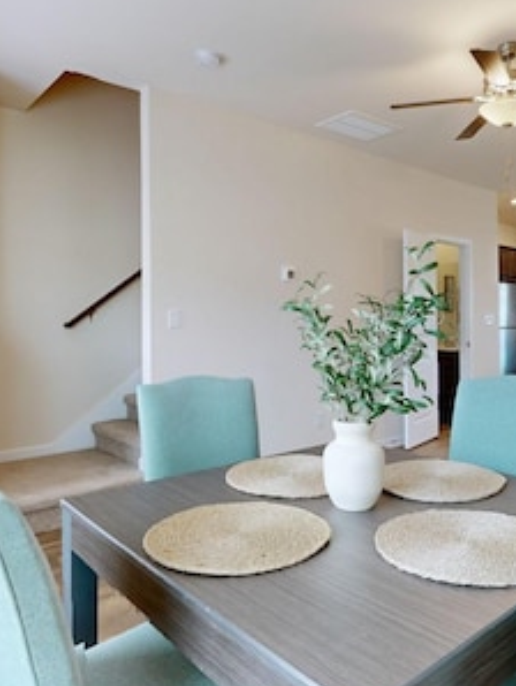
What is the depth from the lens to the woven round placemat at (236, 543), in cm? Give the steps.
Edge pixels: (142, 539), (332, 539)
Actual span across the line of sight ≈ 40.1 cm
Span in pixels = 332 - 142 = 190 px
Focal length ≈ 580 px
Distance from the camera = focal length × actual span / span in pixels = 580 × 40.1 / 190 = 122.4 cm
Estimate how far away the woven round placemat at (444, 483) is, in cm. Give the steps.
Edge pixels: (383, 477), (504, 486)
Actual span across the line of sight ≈ 34.0 cm
Span in pixels = √((504 - 383)² + (486 - 477)²) = 121 px
Distance from the camera = focal length × actual span / span in pixels = 580 × 34.0 / 121 = 163.0 cm
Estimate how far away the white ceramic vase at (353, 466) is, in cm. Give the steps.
Edge pixels: (353, 421), (353, 512)
Actual span across the line of sight ≈ 21.6 cm
Span in pixels = 512 - 421 = 91 px
Distance from the camera = focal length × actual span / span in pixels = 580 × 21.6 / 91 = 137.7 cm
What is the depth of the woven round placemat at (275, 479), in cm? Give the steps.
Edge pixels: (224, 480), (323, 475)
Actual span across the line of sight ≈ 28.6 cm
Span in pixels = √((323 - 224)² + (480 - 475)²) = 99 px
Distance from the camera = focal length × actual span / span in pixels = 580 × 28.6 / 99 = 167.6 cm
